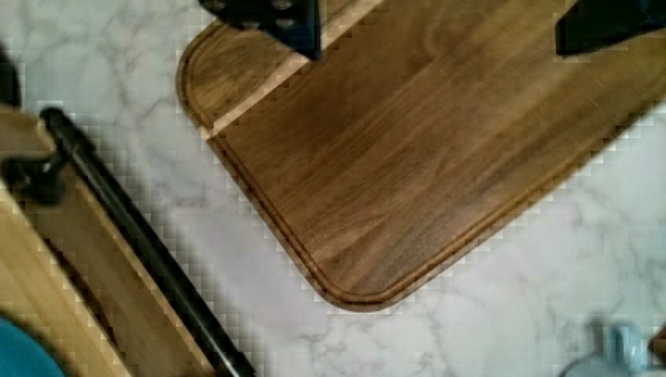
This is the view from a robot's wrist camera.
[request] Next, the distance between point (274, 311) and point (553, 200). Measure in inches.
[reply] 10.5
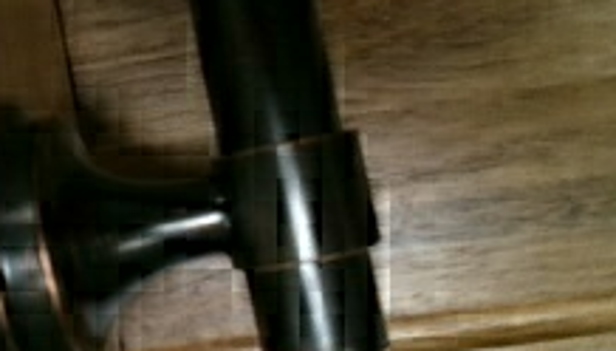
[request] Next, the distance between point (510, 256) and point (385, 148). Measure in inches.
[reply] 1.5
